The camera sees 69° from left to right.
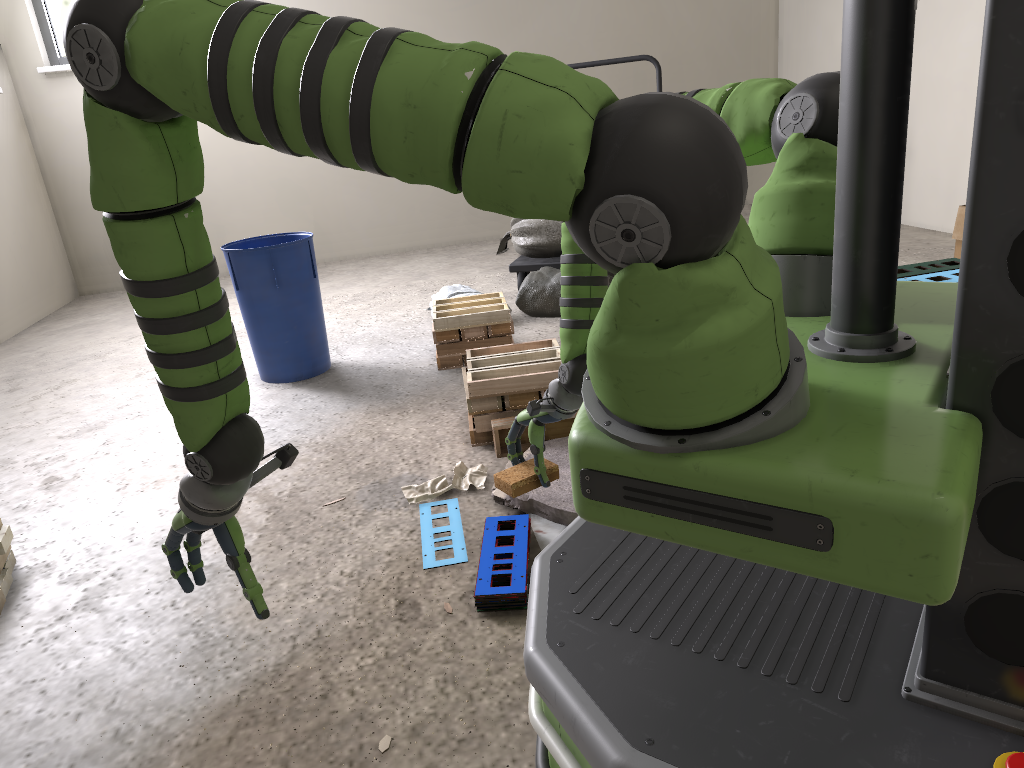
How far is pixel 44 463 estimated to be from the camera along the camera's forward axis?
202.6 cm

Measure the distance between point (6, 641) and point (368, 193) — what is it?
3.586 metres

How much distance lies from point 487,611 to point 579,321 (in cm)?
49.5

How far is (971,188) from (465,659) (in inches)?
35.85

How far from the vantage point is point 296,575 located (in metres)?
1.383

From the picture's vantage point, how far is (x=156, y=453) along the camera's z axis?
6.587 feet

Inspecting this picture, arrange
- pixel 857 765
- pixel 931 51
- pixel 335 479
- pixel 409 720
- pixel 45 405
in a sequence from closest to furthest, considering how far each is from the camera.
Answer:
1. pixel 857 765
2. pixel 409 720
3. pixel 335 479
4. pixel 45 405
5. pixel 931 51

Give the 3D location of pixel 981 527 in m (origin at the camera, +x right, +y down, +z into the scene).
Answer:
(0.353, 0.108, 0.562)

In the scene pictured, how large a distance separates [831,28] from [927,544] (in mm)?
4472

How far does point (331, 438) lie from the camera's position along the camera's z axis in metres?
1.976

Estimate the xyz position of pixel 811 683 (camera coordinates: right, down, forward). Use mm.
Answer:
(266, 266, 663)

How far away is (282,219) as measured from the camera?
4460 millimetres

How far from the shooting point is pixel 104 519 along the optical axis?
1678 millimetres

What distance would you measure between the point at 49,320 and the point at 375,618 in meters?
3.432

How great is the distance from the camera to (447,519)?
59.69 inches

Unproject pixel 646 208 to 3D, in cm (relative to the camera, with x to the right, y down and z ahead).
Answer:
(7.9, -10.3, 44.1)

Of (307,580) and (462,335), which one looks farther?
(462,335)

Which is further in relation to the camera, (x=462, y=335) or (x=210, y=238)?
(x=210, y=238)

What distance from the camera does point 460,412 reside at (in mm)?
2051

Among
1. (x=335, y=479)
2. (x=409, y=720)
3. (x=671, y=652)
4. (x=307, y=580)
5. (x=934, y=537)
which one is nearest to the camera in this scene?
(x=934, y=537)

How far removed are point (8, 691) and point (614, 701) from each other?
1.026m

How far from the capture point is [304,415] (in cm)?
215.7
